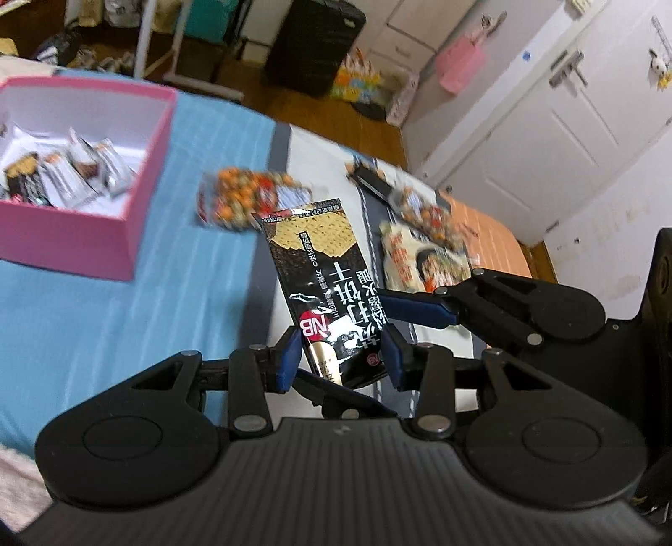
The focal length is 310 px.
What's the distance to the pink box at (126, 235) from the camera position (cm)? 21.7
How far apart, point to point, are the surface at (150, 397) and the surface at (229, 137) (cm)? 46.9
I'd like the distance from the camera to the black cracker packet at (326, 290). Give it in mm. 175
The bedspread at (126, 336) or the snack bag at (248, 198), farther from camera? snack bag
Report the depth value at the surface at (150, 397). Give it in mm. 62
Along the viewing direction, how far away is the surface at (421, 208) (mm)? 524
